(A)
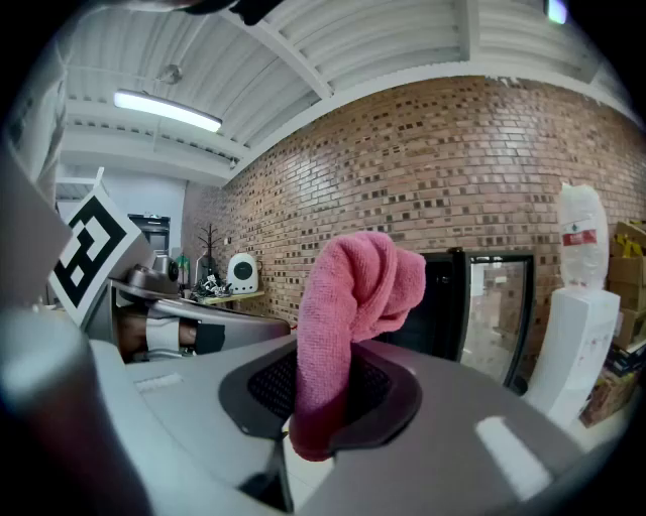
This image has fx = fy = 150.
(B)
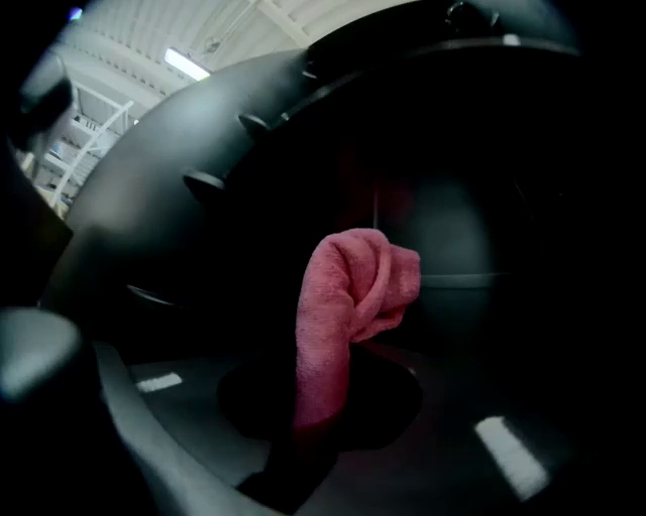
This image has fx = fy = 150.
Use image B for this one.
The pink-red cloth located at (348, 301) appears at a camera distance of 0.078 metres.
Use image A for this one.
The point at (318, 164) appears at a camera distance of 1.209 metres.
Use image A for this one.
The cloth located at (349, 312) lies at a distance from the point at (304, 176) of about 1.463 metres.
